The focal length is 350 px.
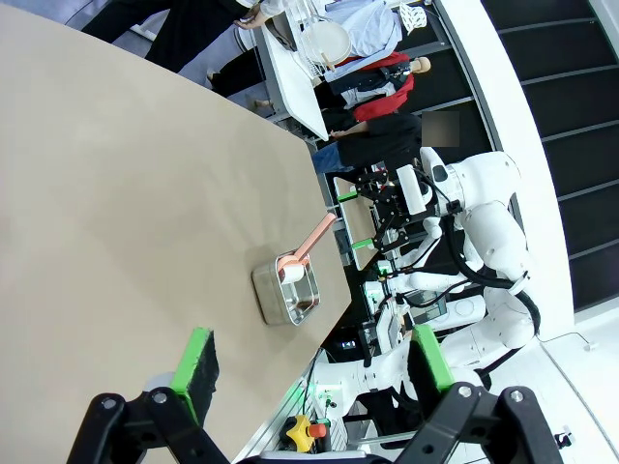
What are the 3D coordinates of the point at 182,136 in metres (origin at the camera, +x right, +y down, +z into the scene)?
(-0.198, -0.158, 0.513)

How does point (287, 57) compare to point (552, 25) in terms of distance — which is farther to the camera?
point (552, 25)

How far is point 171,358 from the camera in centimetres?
37.3

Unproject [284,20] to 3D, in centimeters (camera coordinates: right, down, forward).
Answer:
(-10.2, -93.2, 131.1)

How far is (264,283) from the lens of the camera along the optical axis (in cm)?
58.5

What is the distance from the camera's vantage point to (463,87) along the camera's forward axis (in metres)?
3.86

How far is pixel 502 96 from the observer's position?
357.1 centimetres

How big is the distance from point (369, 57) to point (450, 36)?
8.794 ft

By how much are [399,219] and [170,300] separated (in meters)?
0.39

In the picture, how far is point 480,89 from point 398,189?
13.322ft

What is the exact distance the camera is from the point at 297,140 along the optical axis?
1.12 m

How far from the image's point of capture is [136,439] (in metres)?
0.09

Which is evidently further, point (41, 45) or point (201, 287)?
point (201, 287)

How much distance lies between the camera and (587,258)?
3.42m

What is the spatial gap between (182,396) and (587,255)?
4849mm

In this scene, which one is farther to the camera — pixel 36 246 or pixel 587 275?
pixel 587 275

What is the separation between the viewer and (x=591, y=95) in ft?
10.45

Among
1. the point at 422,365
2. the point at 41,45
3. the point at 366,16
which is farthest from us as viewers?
the point at 366,16

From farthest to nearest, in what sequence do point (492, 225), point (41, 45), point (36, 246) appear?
point (492, 225) > point (41, 45) > point (36, 246)

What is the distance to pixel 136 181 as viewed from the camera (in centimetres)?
39.5

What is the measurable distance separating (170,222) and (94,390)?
0.24 metres

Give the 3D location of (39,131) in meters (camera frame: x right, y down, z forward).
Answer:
(-0.268, -0.105, 0.265)

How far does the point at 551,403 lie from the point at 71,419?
3.71m
